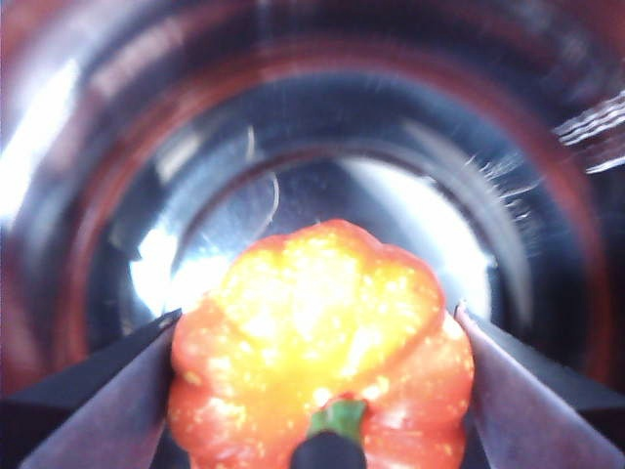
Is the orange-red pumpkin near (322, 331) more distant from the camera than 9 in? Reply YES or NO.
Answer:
NO
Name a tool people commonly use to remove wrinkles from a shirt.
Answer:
a clothes iron
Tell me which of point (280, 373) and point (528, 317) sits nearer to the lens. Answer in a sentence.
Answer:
That would be point (280, 373).
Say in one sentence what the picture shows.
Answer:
A gripper holds a shiny, ribbed orange-red pumpkin-like object with a green stem above a round, shiny container.
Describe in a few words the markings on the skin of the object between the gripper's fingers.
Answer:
small pale yellow speckles
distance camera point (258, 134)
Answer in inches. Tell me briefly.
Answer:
Roughly 7.4 in.
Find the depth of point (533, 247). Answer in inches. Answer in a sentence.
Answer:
Its depth is about 7.0 in.
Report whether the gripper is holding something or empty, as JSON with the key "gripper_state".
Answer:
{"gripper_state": "holding something"}
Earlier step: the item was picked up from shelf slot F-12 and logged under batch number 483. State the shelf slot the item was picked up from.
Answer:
The item was picked up from shelf slot F-12.
